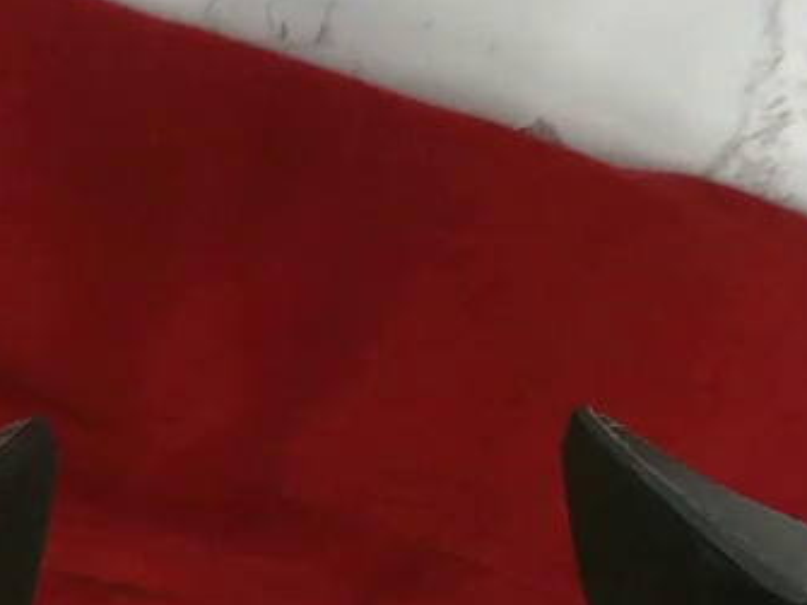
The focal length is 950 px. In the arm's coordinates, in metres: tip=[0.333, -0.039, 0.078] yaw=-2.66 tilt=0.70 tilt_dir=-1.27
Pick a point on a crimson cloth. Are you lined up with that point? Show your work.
Crimson cloth: at (304, 307)
Going straight down, the gripper lands at: (265, 356)
Error right in the picture ≈ 0.009 m
Error up in the picture ≈ 0.010 m
Picture right, in the arm's axes = (cos(yaw), sin(yaw)) = (cos(-2.66), sin(-2.66)) = (-0.886, -0.463)
Picture up, in the arm's axes = (-sin(yaw), cos(yaw)) = (0.463, -0.886)
Move = error right × picture right + error up × picture up = 0.009 × (-0.886, -0.463) + 0.010 × (0.463, -0.886) = (-0.003, -0.013) m
Goal = tip + move = (0.333, -0.039) + (-0.003, -0.013) = (0.330, -0.052) m
Distance to move = √((-0.003)² + (-0.013)²) = 0.013 m
Lined up (within 0.02 m)? 0.013 < 0.02, so yes
